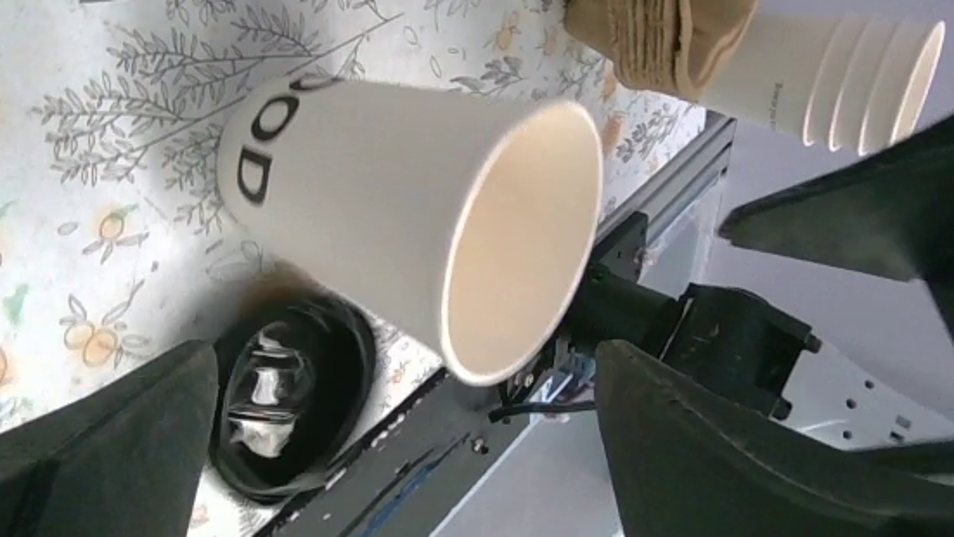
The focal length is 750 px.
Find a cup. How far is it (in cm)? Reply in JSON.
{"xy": [418, 191], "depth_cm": 19.5}
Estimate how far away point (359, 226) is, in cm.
20.9
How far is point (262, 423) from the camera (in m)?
0.310
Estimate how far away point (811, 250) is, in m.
0.246
